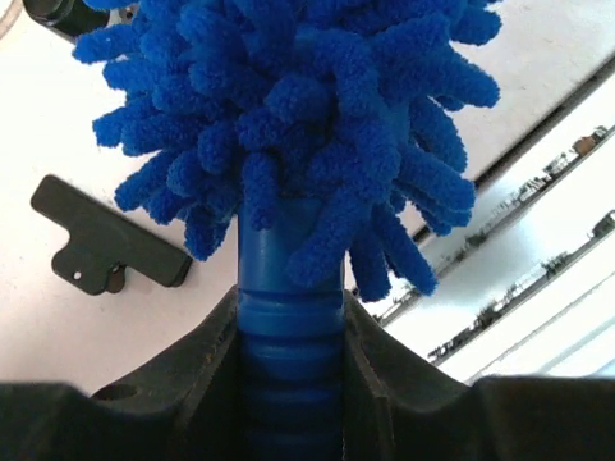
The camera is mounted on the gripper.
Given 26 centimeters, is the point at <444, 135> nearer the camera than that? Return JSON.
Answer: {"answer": true}
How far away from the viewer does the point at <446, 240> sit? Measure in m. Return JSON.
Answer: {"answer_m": 0.228}
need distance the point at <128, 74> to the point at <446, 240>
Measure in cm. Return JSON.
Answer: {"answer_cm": 16.2}
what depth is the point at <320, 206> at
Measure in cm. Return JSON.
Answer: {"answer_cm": 10.6}
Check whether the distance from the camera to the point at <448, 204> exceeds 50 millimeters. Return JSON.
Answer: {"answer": true}
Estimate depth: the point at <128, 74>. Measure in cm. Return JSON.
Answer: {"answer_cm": 10.7}
